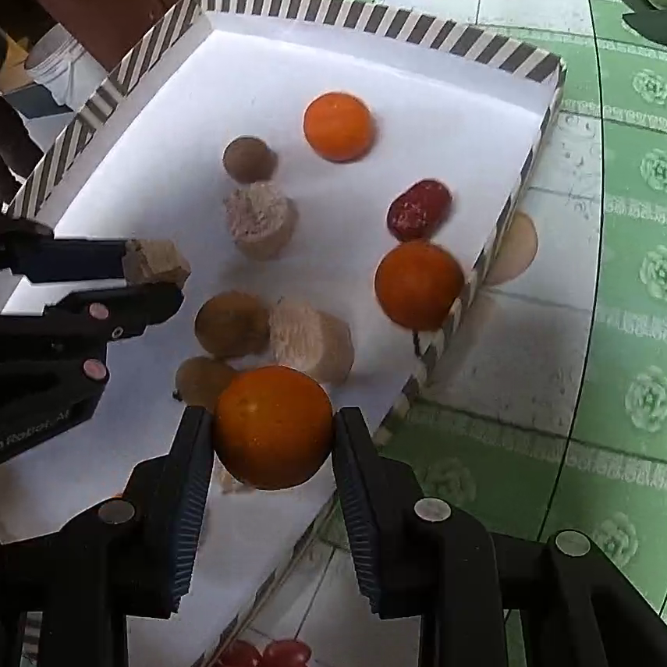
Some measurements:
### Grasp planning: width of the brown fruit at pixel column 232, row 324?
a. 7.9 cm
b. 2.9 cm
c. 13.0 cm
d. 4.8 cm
b

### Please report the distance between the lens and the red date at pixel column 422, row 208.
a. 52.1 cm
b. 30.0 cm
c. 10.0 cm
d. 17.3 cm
d

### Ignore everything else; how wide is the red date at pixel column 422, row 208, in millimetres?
19 mm

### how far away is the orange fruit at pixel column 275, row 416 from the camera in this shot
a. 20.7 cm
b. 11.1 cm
b

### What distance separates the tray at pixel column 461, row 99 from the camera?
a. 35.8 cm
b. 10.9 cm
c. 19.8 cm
c

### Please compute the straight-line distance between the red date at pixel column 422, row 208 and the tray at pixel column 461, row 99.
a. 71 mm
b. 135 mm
a

